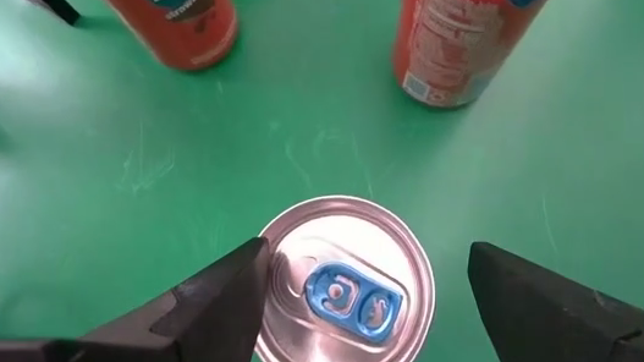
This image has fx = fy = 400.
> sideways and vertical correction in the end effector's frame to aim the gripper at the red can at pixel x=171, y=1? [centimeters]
9.6 cm to the left, then 7.7 cm up
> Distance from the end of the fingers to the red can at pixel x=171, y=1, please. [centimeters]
Approximately 18.0 cm
